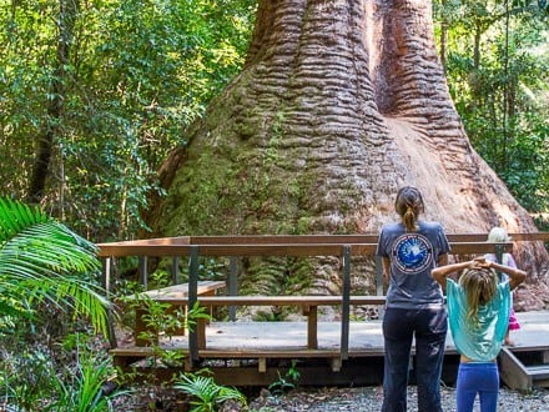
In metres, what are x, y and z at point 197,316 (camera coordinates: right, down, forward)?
(-0.62, 0.89, 7.00)

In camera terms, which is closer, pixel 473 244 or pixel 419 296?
pixel 419 296

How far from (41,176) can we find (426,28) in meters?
6.32

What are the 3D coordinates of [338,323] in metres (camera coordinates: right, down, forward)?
(0.70, 1.29, 9.34)

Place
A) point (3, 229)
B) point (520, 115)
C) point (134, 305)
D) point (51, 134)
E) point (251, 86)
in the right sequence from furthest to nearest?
point (520, 115), point (251, 86), point (51, 134), point (134, 305), point (3, 229)

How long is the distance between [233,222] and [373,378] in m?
3.56

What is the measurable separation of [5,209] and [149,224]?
280 inches

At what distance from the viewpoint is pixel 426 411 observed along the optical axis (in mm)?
5641

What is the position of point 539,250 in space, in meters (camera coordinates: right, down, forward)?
(3.91, 0.66, 12.35)

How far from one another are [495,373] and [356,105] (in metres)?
6.98

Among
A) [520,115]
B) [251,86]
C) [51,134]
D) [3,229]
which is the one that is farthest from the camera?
[520,115]

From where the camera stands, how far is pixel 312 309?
24.6 feet

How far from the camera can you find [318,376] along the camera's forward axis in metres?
7.73

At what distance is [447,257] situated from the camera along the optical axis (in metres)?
7.69

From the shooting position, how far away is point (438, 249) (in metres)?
5.52

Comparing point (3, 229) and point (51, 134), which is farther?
point (51, 134)

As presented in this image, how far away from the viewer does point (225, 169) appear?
11192 millimetres

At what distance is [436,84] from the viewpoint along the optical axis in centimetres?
1292

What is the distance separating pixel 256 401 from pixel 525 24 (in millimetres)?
15785

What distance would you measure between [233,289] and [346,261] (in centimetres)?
239

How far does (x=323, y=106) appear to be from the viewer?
37.0 ft

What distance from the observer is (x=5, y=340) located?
642cm
